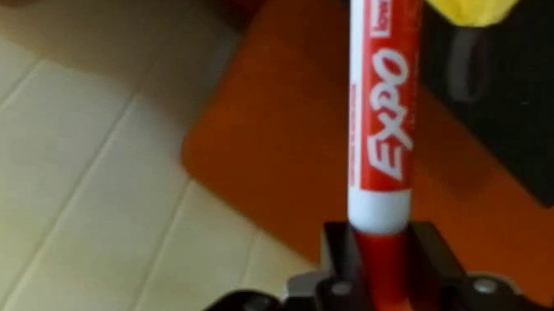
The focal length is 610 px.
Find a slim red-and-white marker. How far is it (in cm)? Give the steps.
Pixel: (385, 143)
Edge pixels: (350, 100), (414, 101)
Span in the image = sqrt((414 - 350)^2 + (101 - 100)^2) = 64 px
Physical span: about 1.6 cm
Distance = focal length * physical span / span in the image = 610 * 1.6 / 64 = 15.2 cm
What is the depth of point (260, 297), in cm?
12.3
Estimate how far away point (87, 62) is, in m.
0.548
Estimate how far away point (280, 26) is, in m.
0.545
